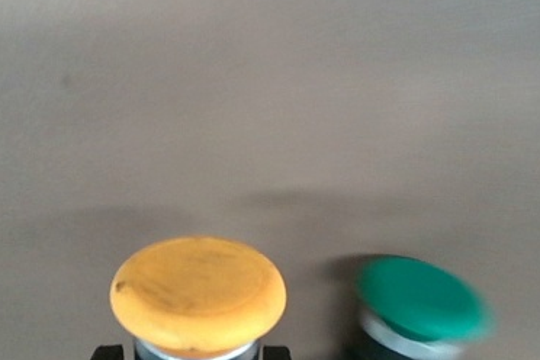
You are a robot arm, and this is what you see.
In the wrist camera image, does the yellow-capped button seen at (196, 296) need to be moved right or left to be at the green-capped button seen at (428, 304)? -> right
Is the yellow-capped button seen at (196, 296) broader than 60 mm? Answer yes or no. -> no
